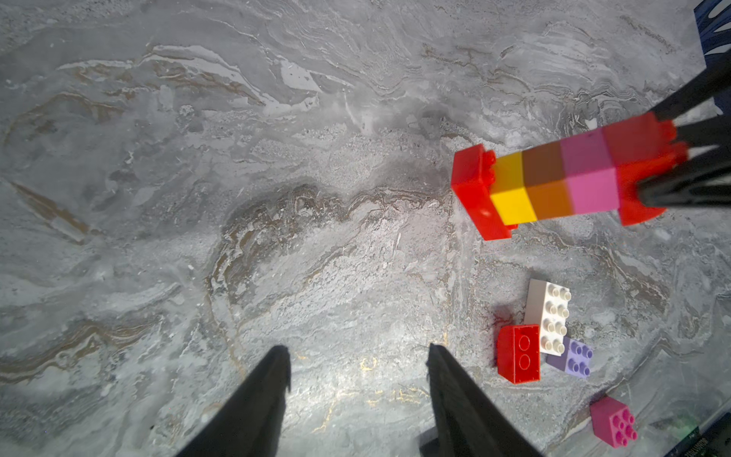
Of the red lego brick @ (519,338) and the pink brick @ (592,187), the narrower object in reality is the pink brick.
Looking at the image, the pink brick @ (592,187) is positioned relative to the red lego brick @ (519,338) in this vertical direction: up.
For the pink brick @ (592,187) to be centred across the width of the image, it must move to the left.
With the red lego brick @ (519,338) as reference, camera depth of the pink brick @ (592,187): closer.
